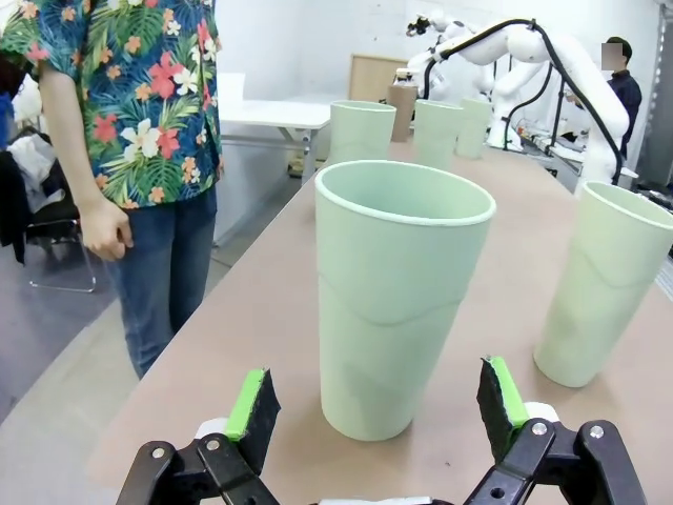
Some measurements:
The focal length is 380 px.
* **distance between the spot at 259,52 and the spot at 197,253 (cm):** 203
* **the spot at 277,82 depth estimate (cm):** 277
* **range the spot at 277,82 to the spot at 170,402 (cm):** 297
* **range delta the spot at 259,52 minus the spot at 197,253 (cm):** 143
